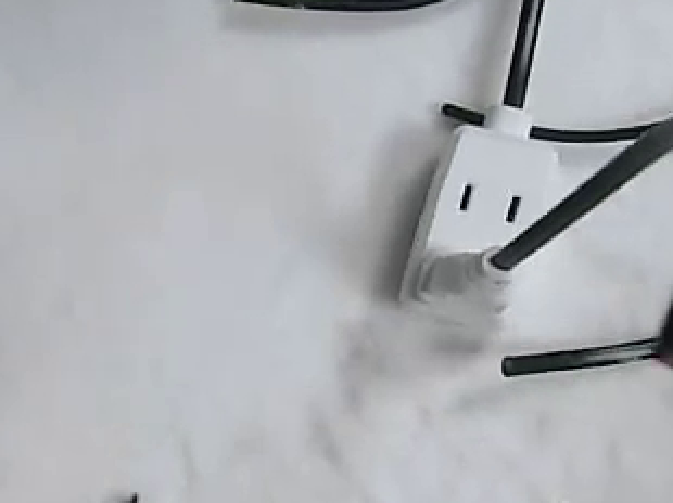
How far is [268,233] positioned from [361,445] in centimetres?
5.9

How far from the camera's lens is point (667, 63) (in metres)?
0.251

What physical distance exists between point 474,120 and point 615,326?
61mm

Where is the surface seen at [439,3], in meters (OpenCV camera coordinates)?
(0.024, -0.059, 0.249)

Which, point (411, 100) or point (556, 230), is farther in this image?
point (411, 100)

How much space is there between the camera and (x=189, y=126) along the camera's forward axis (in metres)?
0.249

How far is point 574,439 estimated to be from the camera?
10.03 inches

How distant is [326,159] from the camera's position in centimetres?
25.0

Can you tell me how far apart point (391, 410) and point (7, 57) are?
0.133 meters

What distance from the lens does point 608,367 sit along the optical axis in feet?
0.835

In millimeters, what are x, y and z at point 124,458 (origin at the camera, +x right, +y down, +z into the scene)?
(-55, 54, 252)

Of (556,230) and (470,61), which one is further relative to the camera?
(470,61)

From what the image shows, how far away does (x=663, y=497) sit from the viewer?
10.07 inches

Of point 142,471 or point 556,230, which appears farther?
point 142,471

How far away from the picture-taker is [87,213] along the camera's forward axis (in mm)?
249

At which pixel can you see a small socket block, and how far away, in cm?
(485,204), 24.9 cm

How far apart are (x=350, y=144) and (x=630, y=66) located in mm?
66

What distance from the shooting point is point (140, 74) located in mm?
247
